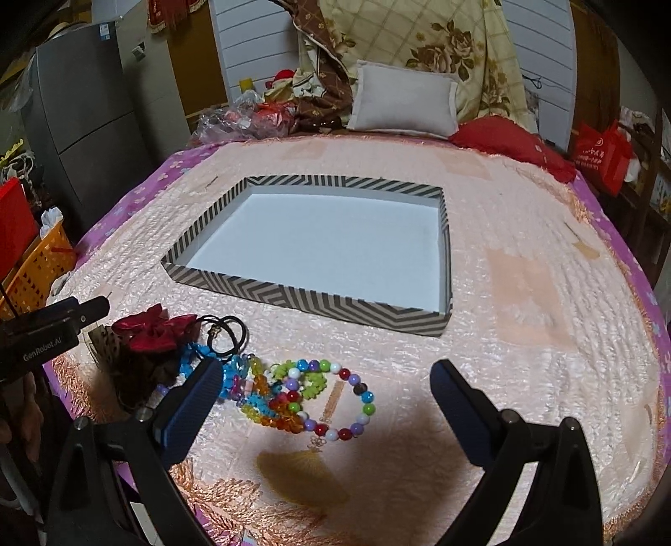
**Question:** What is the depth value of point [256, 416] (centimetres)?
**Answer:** ~18.2 cm

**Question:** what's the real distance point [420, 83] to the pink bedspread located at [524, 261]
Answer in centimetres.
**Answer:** ~88.8 cm

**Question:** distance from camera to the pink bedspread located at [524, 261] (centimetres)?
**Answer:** ~26.1 cm

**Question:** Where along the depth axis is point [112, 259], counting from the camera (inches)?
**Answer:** ~14.9 in

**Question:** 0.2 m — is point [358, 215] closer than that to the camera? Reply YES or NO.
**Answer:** NO

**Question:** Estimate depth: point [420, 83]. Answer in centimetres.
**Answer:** ~71.1 cm

